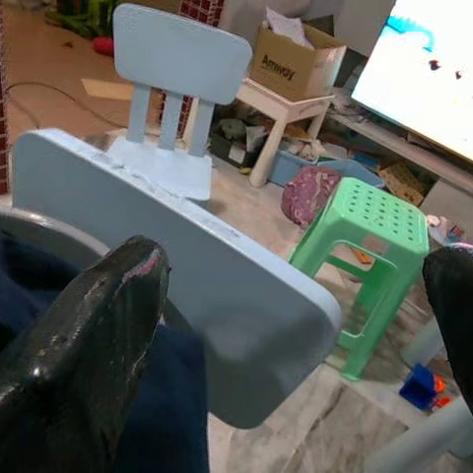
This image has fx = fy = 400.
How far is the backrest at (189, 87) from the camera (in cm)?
97.9
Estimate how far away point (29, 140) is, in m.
0.373
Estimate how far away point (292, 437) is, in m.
0.864
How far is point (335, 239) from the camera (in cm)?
89.9
